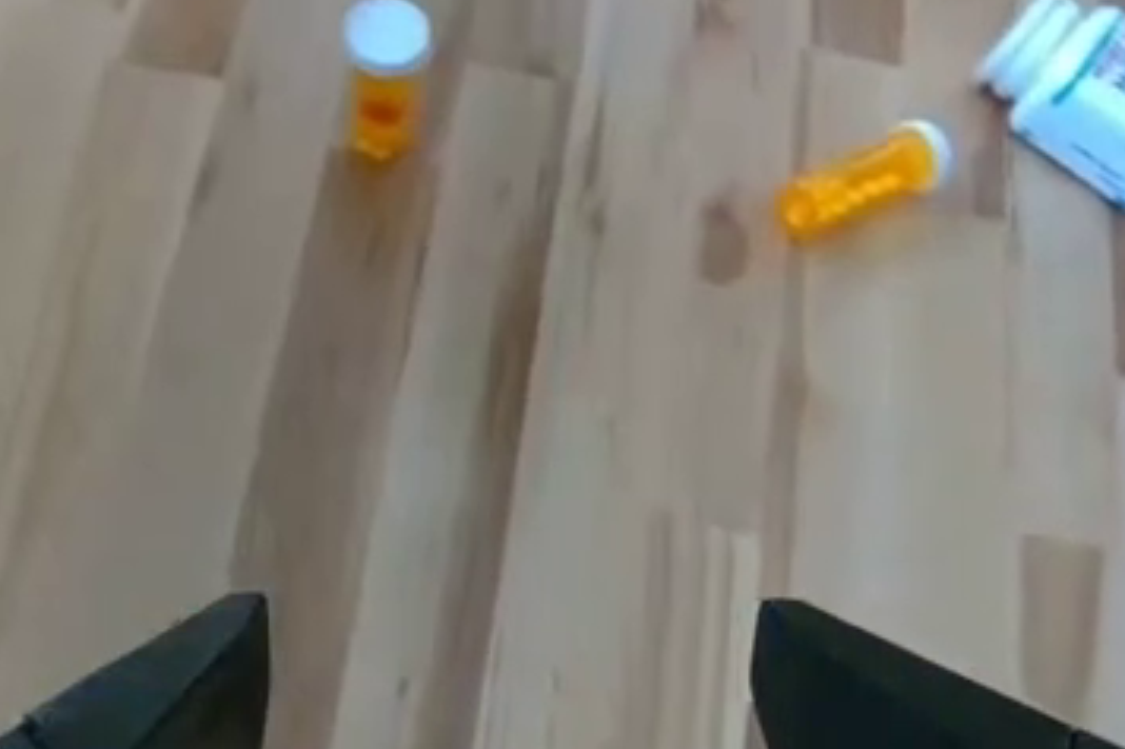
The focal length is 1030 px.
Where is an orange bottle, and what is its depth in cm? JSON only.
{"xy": [835, 194], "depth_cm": 37.9}
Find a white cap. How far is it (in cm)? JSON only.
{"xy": [387, 30], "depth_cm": 32.6}
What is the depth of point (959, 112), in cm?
41.3
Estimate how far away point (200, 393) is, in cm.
35.0
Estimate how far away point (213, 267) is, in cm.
36.4
